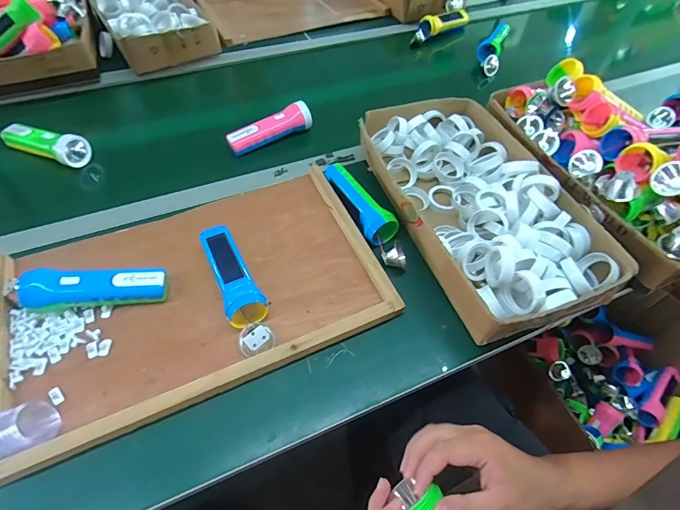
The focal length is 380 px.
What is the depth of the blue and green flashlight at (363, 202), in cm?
59.5
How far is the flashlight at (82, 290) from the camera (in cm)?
48.2
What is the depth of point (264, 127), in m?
0.690
